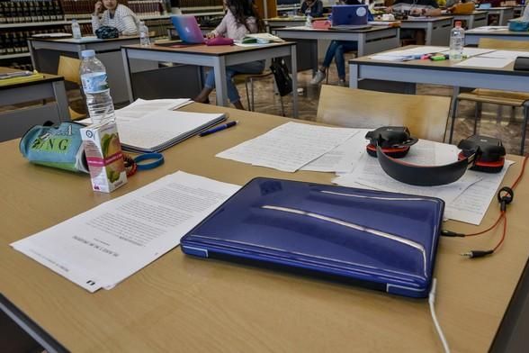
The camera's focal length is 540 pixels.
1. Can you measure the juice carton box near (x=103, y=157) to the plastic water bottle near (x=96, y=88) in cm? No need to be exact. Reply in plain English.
The distance is about 20 cm.
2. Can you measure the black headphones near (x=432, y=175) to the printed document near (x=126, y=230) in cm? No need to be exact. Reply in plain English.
The distance is about 44 cm.
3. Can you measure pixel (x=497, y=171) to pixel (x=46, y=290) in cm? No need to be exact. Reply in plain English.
The distance is about 66 cm.
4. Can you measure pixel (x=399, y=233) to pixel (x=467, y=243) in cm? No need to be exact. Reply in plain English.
The distance is about 10 cm.
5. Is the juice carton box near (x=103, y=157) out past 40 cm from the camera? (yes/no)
yes
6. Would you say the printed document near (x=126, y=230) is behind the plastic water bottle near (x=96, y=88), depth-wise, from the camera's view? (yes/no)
no
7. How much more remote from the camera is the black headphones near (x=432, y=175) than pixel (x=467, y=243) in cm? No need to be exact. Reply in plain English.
12 cm, approximately.
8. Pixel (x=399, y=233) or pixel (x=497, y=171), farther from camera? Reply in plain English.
Pixel (x=497, y=171), by depth.
